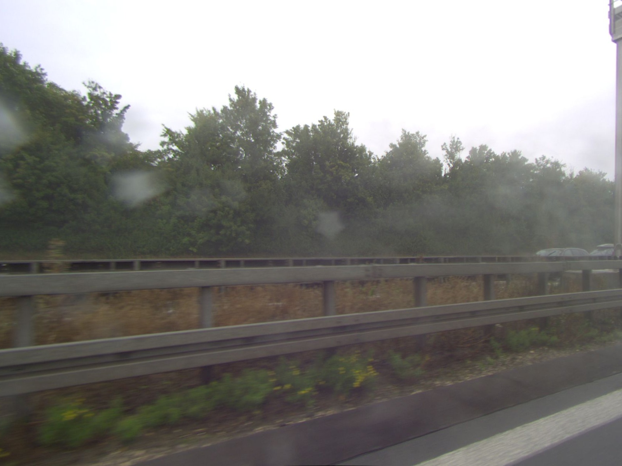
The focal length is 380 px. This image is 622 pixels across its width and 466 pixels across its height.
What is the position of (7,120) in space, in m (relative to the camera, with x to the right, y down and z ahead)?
(-20.91, -7.45, 27.89)

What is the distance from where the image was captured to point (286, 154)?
117 feet

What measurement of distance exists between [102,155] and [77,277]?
2825 cm

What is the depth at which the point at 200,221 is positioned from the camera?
1085 inches

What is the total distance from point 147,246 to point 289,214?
10600mm

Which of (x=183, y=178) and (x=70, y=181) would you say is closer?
(x=70, y=181)

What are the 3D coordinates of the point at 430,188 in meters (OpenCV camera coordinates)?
(12.06, -4.35, 38.07)

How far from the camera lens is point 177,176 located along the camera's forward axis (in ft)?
92.4

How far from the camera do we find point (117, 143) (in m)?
29.5

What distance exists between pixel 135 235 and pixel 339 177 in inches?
693

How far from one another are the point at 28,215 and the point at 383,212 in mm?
26954

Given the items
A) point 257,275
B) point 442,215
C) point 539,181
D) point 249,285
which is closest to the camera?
point 257,275

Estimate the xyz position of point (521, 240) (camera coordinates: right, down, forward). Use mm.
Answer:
(25565, 923, 45077)

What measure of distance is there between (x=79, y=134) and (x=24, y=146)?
6.51 metres

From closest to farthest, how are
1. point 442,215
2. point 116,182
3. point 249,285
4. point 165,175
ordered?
point 249,285
point 116,182
point 165,175
point 442,215

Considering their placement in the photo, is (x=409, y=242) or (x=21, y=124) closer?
(x=21, y=124)

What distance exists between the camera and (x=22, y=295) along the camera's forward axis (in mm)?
2910

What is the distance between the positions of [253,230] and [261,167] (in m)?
5.16

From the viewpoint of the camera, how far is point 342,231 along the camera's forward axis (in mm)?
34065

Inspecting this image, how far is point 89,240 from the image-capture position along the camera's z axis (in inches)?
971

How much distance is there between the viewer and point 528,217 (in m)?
45.8

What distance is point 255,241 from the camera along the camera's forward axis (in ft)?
96.9
